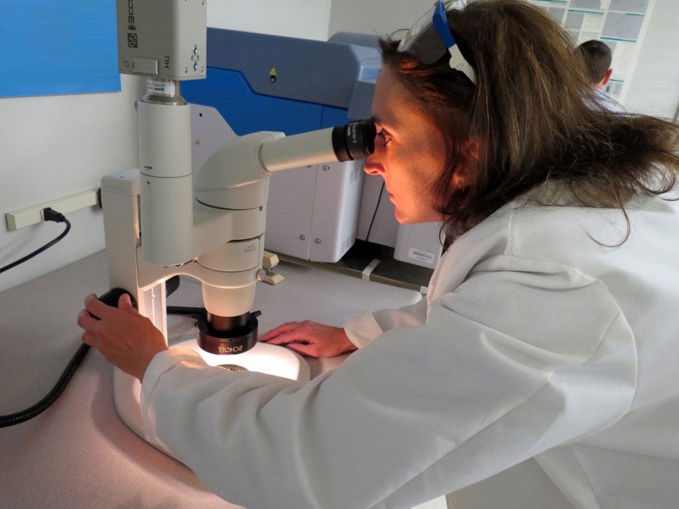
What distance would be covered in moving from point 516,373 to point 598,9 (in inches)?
93.4

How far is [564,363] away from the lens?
15.0 inches

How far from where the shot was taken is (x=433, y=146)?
53 cm

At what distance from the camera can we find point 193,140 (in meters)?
1.05

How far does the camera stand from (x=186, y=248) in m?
0.52

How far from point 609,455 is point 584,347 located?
22 cm

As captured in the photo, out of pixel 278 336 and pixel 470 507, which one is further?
pixel 278 336

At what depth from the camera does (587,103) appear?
21.8 inches

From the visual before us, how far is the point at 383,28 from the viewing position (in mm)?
2174

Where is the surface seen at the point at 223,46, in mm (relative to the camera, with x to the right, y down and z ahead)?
(-234, -421, 957)

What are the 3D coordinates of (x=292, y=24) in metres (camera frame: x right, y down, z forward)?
(-0.18, -0.88, 1.81)

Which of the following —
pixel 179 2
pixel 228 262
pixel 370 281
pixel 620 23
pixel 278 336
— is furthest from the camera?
pixel 620 23

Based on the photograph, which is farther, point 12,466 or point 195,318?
point 195,318

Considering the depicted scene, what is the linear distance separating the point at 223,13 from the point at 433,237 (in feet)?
2.90

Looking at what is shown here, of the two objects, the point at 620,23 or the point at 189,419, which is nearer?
the point at 189,419

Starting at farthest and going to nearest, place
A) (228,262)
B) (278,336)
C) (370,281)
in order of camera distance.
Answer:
1. (370,281)
2. (278,336)
3. (228,262)

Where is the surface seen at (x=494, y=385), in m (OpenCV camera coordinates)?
(0.12, 0.11, 0.38)

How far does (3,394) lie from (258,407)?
41 cm

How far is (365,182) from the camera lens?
3.71 feet

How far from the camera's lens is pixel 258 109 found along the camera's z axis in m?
0.97

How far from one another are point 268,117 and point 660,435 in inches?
32.5

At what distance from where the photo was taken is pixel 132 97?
1111mm

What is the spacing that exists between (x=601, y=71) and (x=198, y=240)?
1.89 metres
